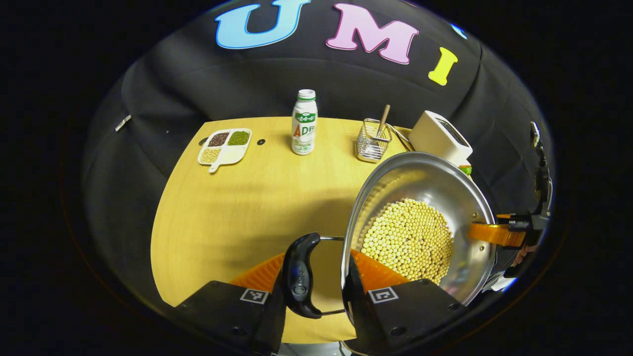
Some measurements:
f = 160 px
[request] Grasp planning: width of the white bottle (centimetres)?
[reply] 5.8
